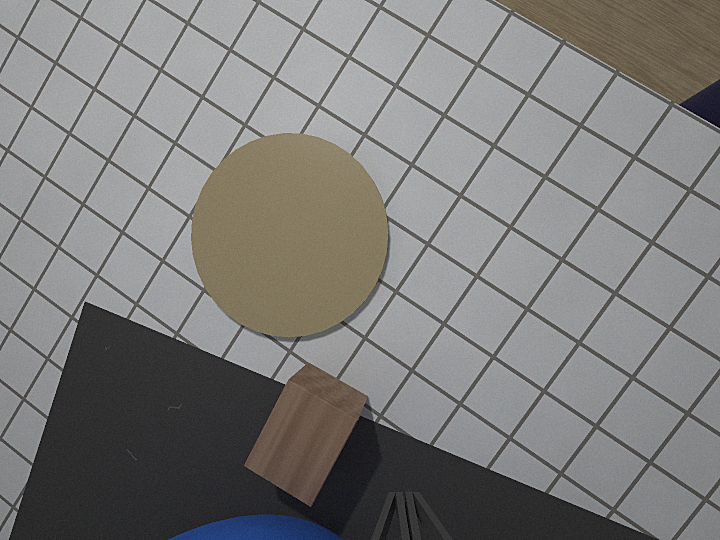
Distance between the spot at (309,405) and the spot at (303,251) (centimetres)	7.6
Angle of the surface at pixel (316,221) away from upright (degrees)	90
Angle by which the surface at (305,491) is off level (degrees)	0
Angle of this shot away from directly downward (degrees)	8
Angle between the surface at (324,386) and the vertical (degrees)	0
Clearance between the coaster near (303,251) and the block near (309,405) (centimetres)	1.4
